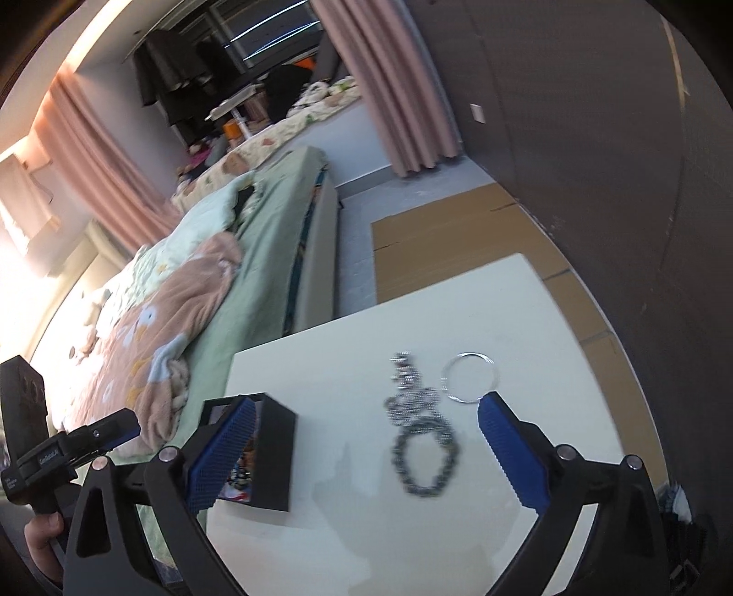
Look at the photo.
Which sits in front relative to the camera, pixel (x=548, y=106) or pixel (x=266, y=440)?
pixel (x=266, y=440)
Could you work out the distance between pixel (x=548, y=106) and pixel (x=266, y=440)? Answer in mm.
909
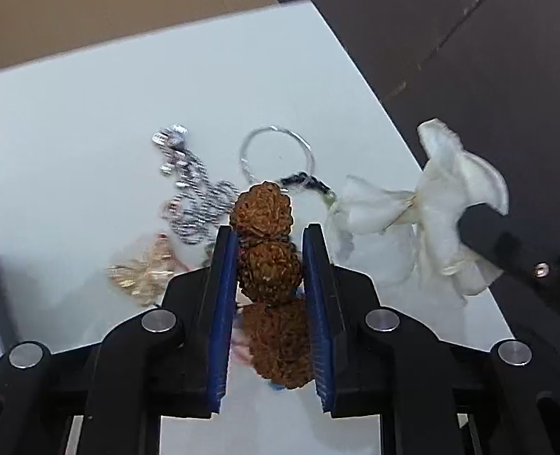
Which sits in front relative to the camera, pixel (x=546, y=44) or pixel (x=431, y=84)?
pixel (x=546, y=44)
Could you work out the distance between pixel (x=431, y=84) and pixel (x=408, y=374)? Answer in mm.
724
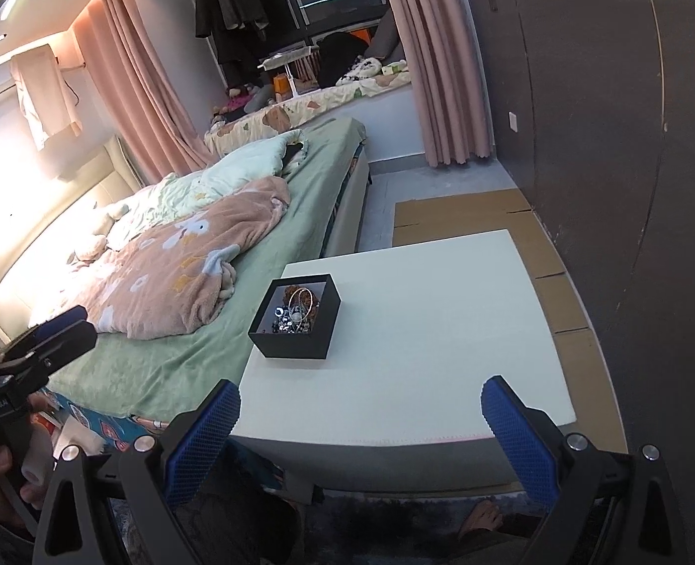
Which sits in front relative to the camera, pixel (x=187, y=64) or pixel (x=170, y=262)?
pixel (x=170, y=262)
Could you work out the distance between pixel (x=594, y=326) and pixel (x=216, y=438)? Answer in mm.
1024
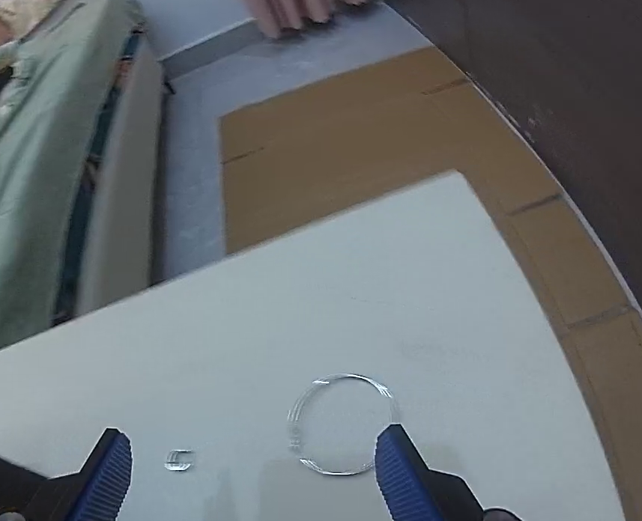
Which sits in front relative to the camera, pixel (x=412, y=137) or pixel (x=563, y=231)?
pixel (x=563, y=231)
Could you work out the distance between pixel (x=2, y=176) and pixel (x=154, y=206)? Answer in mm.
594
